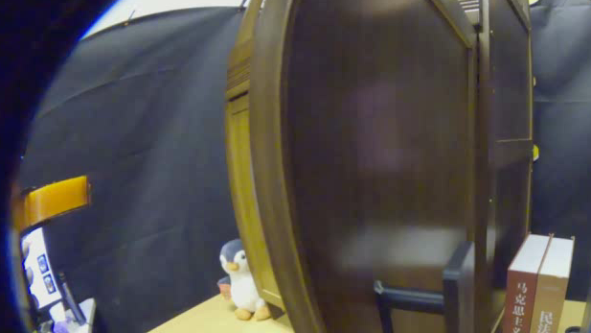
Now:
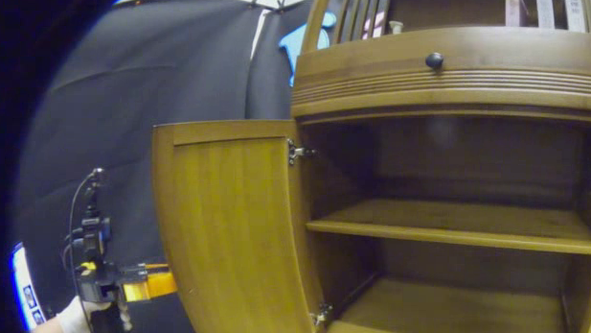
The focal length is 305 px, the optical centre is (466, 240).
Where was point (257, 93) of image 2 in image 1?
hidden
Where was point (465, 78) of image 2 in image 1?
hidden
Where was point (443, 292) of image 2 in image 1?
hidden
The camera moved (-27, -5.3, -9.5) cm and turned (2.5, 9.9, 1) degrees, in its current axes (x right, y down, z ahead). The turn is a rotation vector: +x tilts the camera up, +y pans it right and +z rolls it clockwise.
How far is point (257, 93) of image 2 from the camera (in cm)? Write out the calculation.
Same point in image 1: hidden, so can't triangulate
Depth ≈ 81.2 cm
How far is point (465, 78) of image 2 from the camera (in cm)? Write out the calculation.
Same point in image 1: hidden, so can't triangulate
Depth ≈ 38.4 cm
